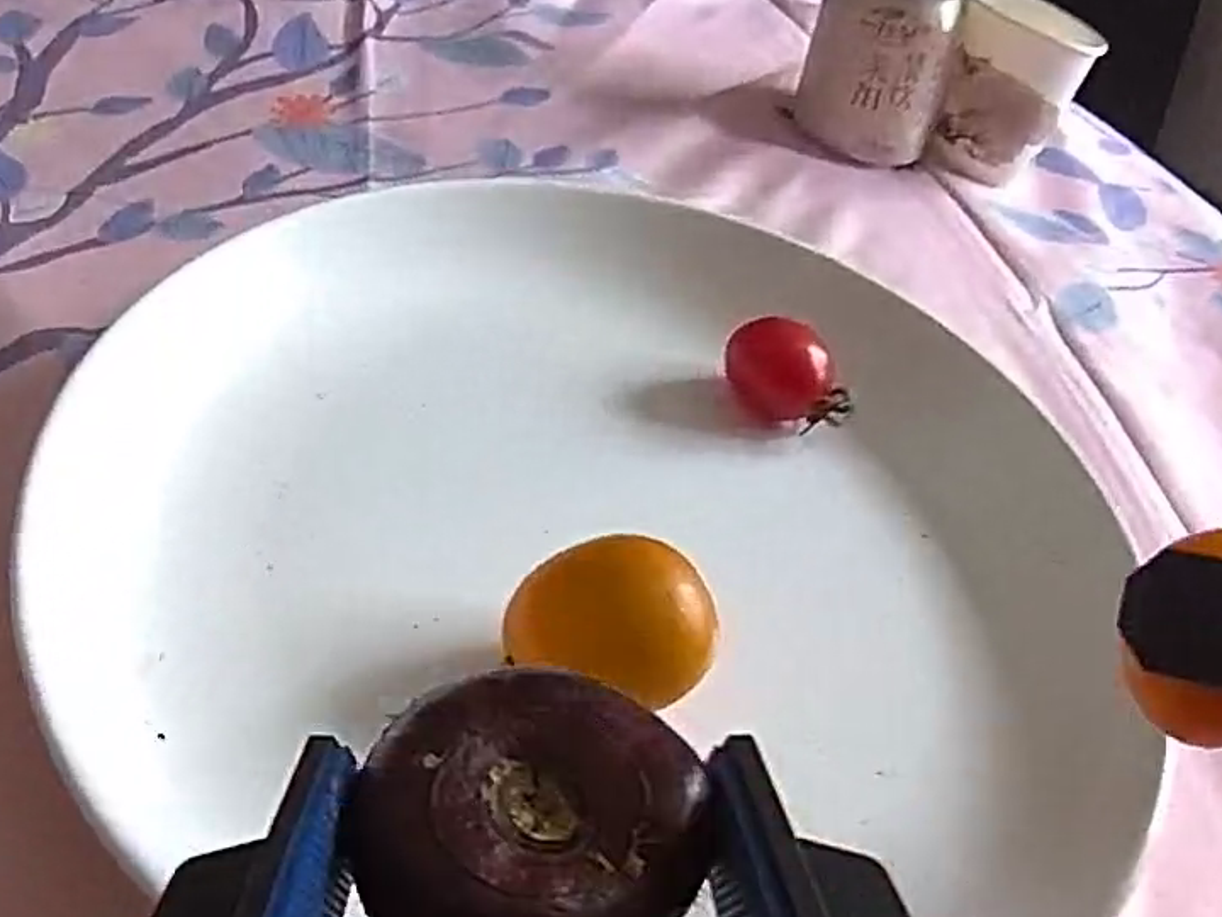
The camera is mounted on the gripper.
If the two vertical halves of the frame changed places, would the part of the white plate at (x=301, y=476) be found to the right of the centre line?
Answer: Yes
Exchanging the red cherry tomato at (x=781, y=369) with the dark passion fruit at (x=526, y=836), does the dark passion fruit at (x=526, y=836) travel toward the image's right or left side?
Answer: Right
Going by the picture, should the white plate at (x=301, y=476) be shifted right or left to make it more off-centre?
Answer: Left
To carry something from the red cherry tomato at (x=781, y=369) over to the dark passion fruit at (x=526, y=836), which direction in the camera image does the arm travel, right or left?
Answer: Left
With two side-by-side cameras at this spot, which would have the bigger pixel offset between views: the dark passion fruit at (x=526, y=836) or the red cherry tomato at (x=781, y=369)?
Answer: The dark passion fruit
